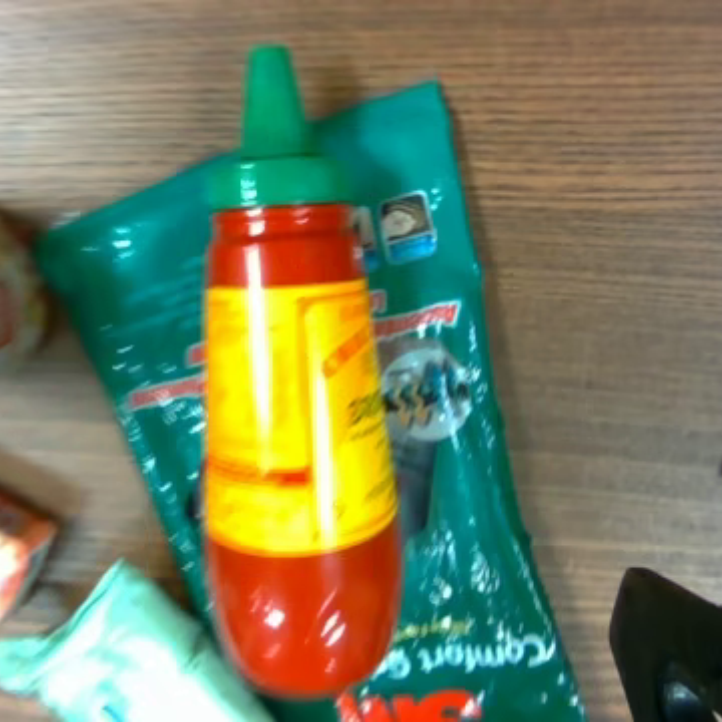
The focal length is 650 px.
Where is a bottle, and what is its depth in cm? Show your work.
Position in the image: (297, 494)
Edges: (207, 372), (378, 372)
Size in pixels = 378 − 207 = 171 px
Physical size ≈ 4.7 cm
Depth = focal length × physical size / size in pixels = 650 × 4.7 / 171 = 17.9 cm
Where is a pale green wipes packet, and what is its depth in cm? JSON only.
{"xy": [129, 664], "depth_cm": 24.1}
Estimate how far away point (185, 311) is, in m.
0.216
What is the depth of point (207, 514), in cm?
19.1
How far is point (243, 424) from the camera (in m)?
0.172
